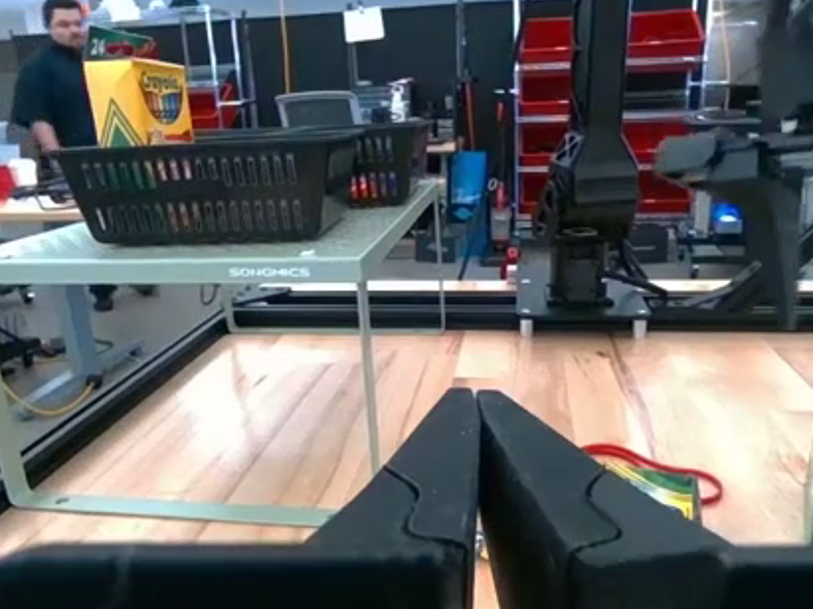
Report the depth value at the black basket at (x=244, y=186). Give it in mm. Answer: roughly 333 millimeters
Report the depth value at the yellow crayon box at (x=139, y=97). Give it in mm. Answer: roughly 341 millimeters
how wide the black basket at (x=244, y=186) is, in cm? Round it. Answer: roughly 6 centimeters
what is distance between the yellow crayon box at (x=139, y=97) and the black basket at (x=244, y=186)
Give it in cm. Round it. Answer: roughly 8 centimeters
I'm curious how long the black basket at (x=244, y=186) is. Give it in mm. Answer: roughly 151 millimeters
